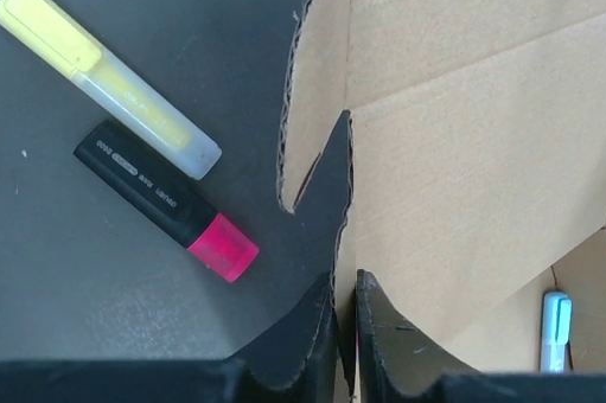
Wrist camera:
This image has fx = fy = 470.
How far does the pink cap @ [222, 247] lie from the point of view of this shot (cm)?
25.4 centimeters.
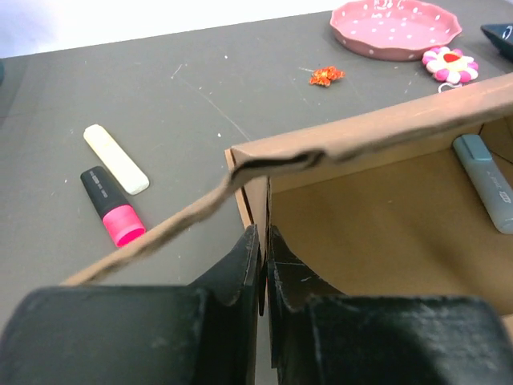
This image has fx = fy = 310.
How far does the pale blue tube @ [492, 186] lie from the point of view of this shot (cm)?
25.3 centimeters.
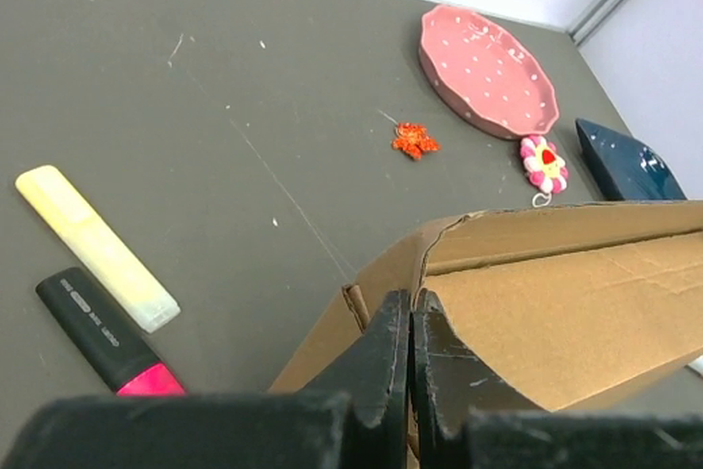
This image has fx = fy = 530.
How far does the yellow marker @ [43, 185] lie from the point of view of this shot (cm)?
29.6 centimeters.
